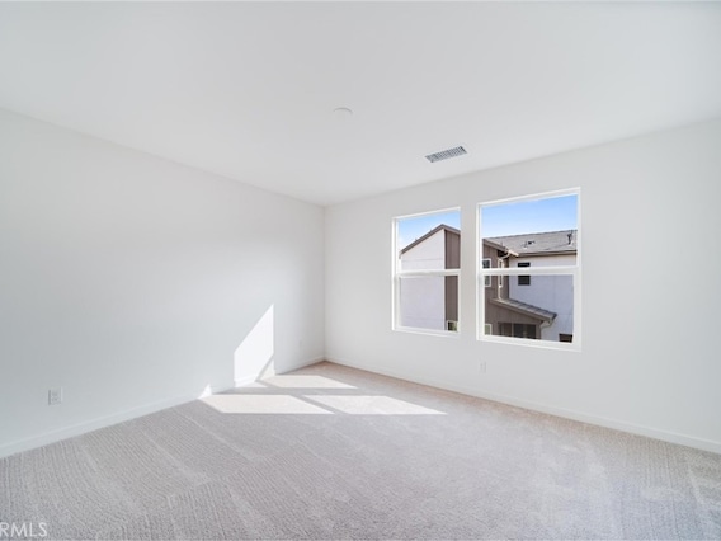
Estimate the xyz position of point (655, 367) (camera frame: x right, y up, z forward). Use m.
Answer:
(2.45, -0.81, 2.82)

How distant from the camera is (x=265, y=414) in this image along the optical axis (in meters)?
3.12

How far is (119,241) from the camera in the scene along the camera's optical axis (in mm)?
2909

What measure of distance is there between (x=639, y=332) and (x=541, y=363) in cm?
83

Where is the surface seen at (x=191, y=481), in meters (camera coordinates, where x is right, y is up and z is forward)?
(-1.11, -1.38, 2.05)

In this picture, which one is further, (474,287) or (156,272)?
(474,287)

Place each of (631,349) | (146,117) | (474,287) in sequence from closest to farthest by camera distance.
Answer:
1. (146,117)
2. (631,349)
3. (474,287)

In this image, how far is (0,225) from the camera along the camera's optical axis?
2.26 metres

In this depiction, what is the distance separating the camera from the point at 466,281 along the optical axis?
12.7 feet

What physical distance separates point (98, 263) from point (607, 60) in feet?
13.1

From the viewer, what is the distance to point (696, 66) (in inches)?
78.5

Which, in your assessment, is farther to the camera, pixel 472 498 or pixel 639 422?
pixel 639 422

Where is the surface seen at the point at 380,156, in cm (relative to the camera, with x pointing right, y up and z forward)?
(19, 115, 329)

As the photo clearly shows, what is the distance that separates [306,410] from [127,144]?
3079 mm

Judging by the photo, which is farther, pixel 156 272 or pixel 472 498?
pixel 156 272

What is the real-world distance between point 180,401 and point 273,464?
64.8 inches

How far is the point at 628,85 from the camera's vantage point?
2164 millimetres

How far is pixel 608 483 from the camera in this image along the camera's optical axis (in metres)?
2.17

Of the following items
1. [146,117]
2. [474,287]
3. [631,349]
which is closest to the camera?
[146,117]

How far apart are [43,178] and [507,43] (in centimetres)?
343

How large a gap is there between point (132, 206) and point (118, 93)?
120cm

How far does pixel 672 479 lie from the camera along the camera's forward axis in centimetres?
223

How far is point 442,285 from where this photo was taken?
4258 millimetres
